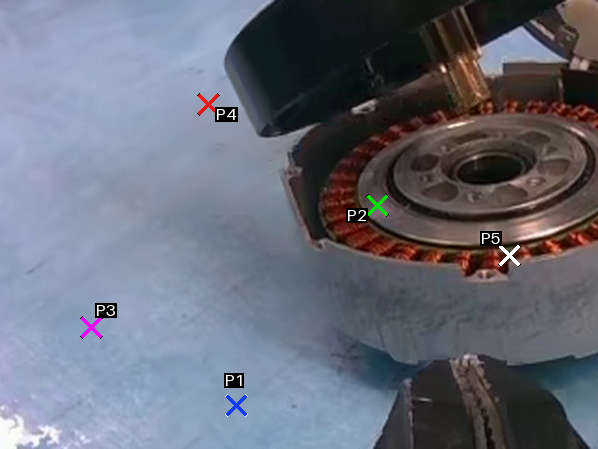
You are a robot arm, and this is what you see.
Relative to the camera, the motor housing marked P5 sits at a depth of 14.0 centimetres.
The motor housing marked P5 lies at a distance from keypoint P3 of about 12.3 centimetres.
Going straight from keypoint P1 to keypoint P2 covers 5.7 centimetres.
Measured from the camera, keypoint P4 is 32.4 centimetres away.
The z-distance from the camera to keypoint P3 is 21.0 centimetres.
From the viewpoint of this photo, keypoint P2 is 16.4 centimetres away.
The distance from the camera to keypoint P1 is 16.9 centimetres.
